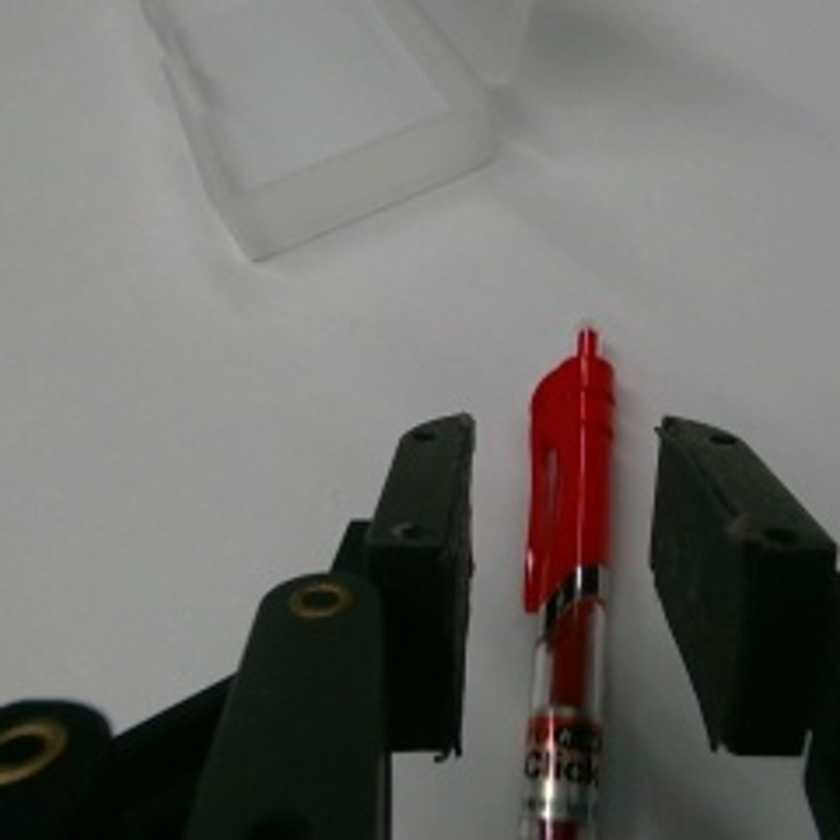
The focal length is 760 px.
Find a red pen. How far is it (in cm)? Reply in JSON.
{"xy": [575, 393], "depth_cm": 15.0}
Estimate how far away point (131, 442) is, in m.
0.170
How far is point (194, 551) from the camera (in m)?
0.152
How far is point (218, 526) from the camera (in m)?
0.154
